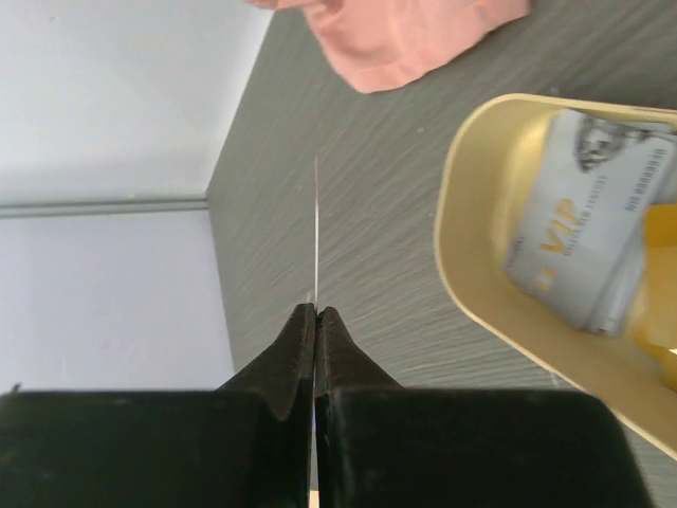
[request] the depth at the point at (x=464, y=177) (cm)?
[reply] Looks like 22.6 centimeters.
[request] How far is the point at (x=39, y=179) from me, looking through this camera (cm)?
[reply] I'd say 80.2 centimeters.
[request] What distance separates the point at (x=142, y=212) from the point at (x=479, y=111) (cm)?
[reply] Looks like 89.2 centimeters.
